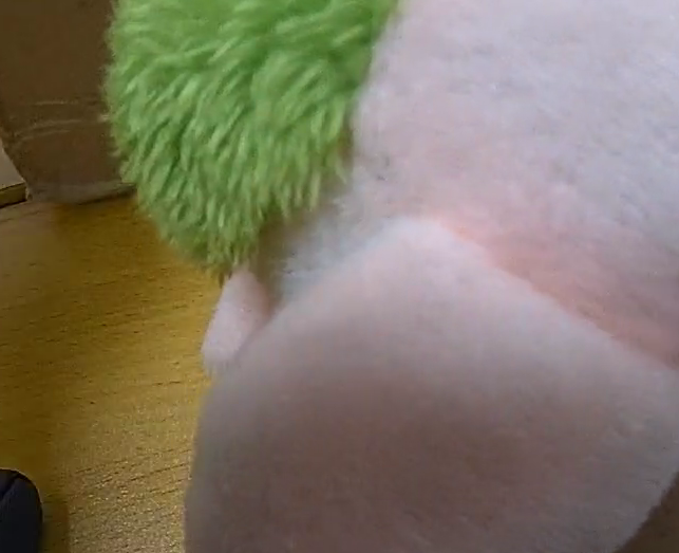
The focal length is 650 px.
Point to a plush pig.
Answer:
(620, 215)

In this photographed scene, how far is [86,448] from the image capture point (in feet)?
0.374

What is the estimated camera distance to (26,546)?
9.7 centimetres

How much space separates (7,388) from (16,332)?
0.014 m

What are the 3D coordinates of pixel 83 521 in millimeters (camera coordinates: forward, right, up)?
(105, -46, -44)

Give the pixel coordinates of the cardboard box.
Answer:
(50, 14)

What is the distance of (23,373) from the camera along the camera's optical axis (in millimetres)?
123

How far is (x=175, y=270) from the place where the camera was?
141 mm

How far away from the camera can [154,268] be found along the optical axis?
14.1cm

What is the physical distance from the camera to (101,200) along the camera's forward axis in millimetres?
152

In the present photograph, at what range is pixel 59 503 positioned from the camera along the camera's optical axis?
107 mm

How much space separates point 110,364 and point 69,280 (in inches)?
1.00

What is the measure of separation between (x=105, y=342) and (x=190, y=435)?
1.12 inches

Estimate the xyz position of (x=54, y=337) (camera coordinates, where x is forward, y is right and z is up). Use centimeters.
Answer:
(12.9, -6.1, -1.3)

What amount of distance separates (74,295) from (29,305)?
11 mm

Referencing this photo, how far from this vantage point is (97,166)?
0.465ft
